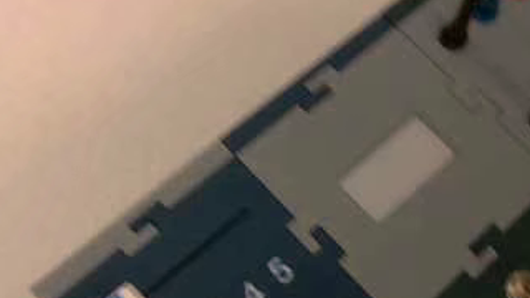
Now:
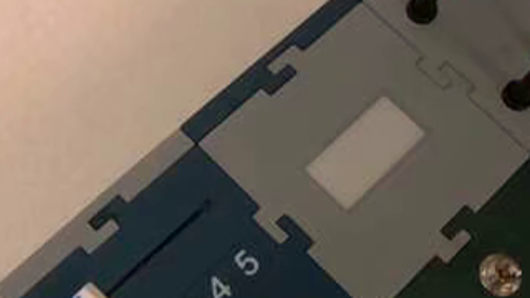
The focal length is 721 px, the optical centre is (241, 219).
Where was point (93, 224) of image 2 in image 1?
[132, 227]
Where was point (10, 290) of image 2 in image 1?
[51, 288]
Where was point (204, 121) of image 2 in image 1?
[242, 134]
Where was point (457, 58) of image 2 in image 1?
[487, 83]
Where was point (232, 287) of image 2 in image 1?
[266, 293]
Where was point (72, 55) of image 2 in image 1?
[109, 72]
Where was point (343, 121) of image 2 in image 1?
[376, 139]
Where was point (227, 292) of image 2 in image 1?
out of view
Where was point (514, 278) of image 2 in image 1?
out of view
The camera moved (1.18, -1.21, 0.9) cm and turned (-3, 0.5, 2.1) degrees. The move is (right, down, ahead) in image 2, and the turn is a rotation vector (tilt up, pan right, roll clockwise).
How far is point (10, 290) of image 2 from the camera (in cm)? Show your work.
Match in image 1: (51, 288)
Lens distortion: small
With the camera's turn undone = (51, 288) rotated by (3, -0.5, -2.1) degrees = (47, 257)
Disparity in x = 47 - 10 = 37 px
Pixels from centre = 47 - 241 = -194 px
Depth = (focal length * move right - pixels from centre * move ahead) / disparity = (721 * 1.18 - (-194) * 0.9) / 37 = (850.78 - (-174.6)) / 37 = 1025.38 / 37 = 27.7 cm
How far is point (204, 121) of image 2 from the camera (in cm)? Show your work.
Match in image 1: (242, 134)
Lens distortion: small
With the camera's turn undone = (242, 134) rotated by (3, -0.5, -2.1) degrees = (232, 96)
Disparity in x = 232 - 204 = 28 px
Pixels from centre = 232 - 241 = -9 px
Depth = (focal length * move right - pixels from centre * move ahead) / disparity = (721 * 1.18 - (-9) * 0.9) / 28 = (850.78 - (-8.1)) / 28 = 858.88 / 28 = 30.7 cm
